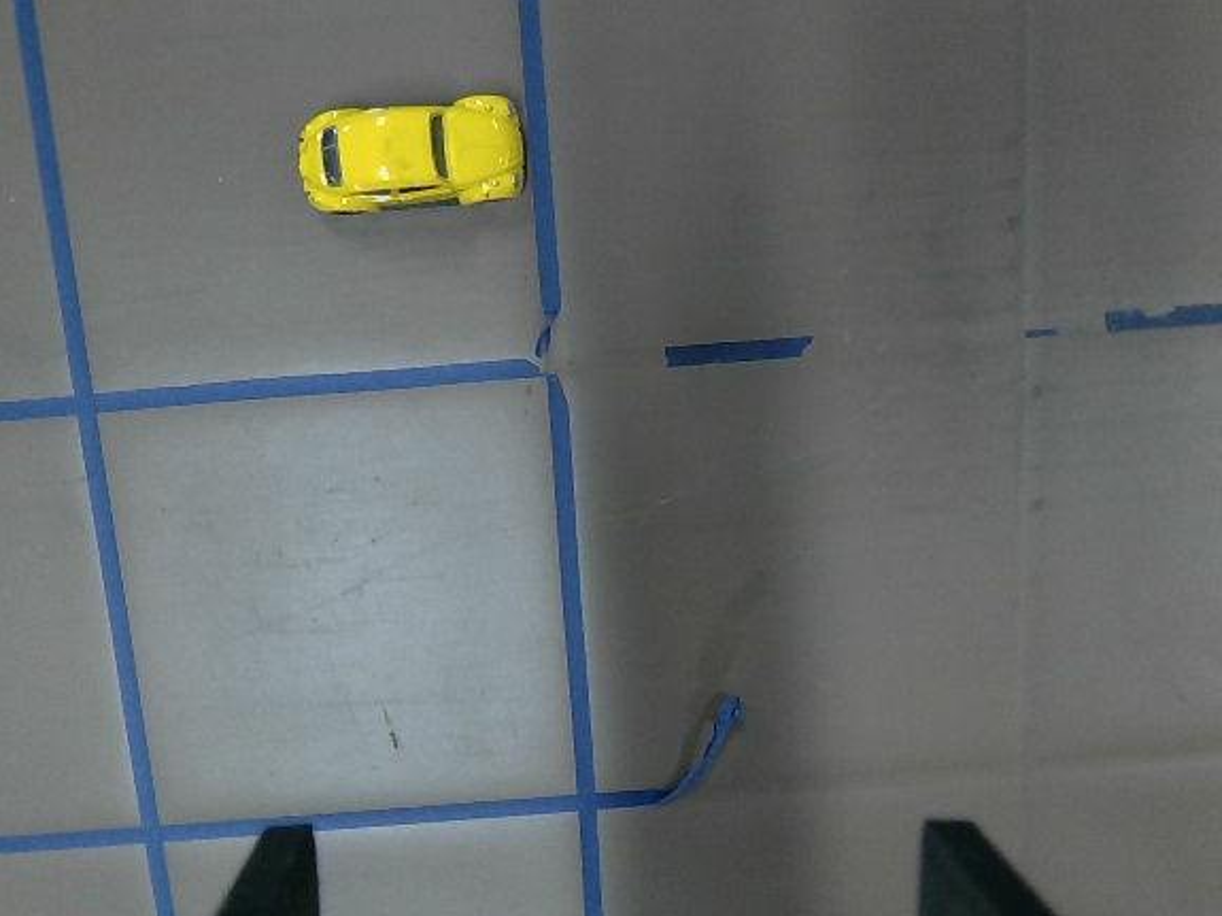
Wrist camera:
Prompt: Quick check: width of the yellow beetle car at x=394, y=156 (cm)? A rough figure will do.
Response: 4 cm

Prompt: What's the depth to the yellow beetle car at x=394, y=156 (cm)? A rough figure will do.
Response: 45 cm

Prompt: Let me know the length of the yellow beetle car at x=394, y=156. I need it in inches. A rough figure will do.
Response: 4 in

